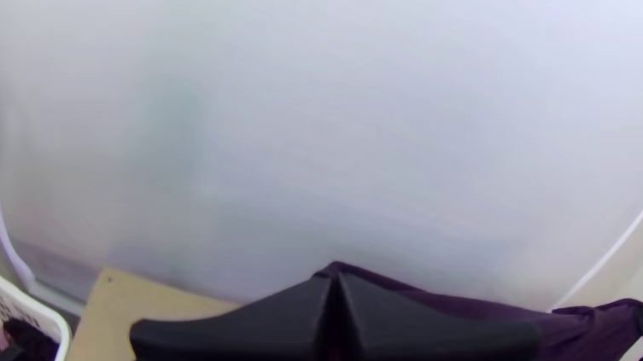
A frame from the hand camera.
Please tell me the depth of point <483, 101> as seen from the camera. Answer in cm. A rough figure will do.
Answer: 37 centimetres
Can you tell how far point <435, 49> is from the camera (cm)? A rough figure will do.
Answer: 33 centimetres
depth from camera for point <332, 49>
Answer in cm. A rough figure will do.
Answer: 33 centimetres
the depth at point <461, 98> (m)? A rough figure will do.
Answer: 0.37 metres
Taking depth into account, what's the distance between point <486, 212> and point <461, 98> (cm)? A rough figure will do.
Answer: 25 centimetres
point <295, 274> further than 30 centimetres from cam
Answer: Yes
